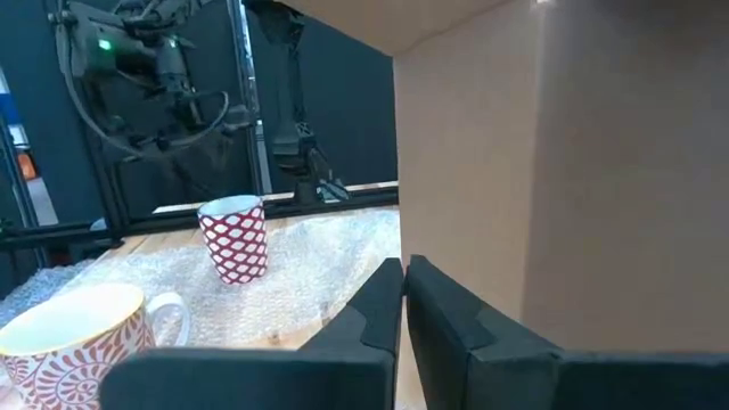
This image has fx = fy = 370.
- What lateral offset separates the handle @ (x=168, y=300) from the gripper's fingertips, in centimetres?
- 17.6 centimetres to the left
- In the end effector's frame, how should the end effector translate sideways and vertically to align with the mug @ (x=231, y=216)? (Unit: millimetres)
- 183 millimetres to the left; 120 millimetres down
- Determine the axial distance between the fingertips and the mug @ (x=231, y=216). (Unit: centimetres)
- approx. 33.5 centimetres
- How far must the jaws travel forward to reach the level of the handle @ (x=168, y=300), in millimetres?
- approx. 161 millimetres
